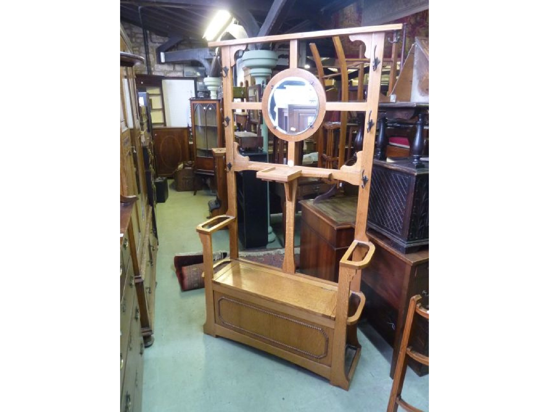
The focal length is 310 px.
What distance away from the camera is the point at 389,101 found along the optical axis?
1.84 metres

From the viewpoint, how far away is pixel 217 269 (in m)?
2.14

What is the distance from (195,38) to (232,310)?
6.27 m

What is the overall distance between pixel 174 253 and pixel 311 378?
6.59 feet

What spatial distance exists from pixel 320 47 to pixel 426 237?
4681 mm

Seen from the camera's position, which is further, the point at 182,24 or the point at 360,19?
the point at 182,24

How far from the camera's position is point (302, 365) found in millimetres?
1771

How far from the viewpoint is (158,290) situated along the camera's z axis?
2.61m

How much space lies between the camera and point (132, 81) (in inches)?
111

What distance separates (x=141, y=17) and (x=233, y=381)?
19.3 ft

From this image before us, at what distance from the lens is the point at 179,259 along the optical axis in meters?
2.83

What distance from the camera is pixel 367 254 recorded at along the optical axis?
1609 millimetres

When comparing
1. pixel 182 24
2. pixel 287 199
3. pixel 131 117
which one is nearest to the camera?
pixel 287 199

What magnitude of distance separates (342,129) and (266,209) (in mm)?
1139

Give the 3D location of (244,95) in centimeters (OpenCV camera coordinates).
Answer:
(-38, -139, 388)

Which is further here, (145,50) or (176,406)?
(145,50)

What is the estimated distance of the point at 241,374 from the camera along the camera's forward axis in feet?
5.90

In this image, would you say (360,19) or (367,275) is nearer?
(367,275)

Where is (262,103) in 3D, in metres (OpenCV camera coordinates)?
(-0.07, -0.59, 1.76)

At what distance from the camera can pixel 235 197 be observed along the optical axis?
2.05 meters

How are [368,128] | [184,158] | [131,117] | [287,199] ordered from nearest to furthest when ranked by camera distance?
[368,128], [287,199], [131,117], [184,158]

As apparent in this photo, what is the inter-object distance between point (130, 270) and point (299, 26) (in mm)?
3930

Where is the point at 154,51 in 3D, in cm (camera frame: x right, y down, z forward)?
(-251, -323, 647)
